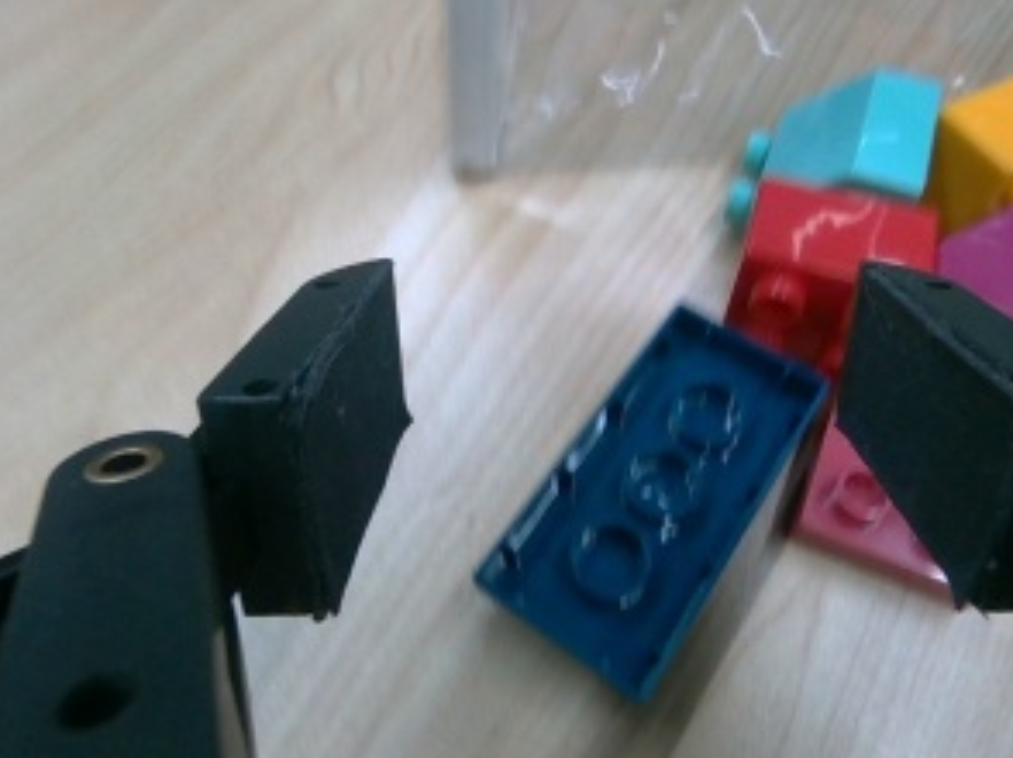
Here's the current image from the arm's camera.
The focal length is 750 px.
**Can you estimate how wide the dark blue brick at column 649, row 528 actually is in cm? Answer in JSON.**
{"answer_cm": 3.2}

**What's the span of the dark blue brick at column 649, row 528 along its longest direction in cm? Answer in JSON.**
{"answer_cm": 6.2}

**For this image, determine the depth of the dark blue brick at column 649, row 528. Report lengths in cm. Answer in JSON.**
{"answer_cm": 12.3}

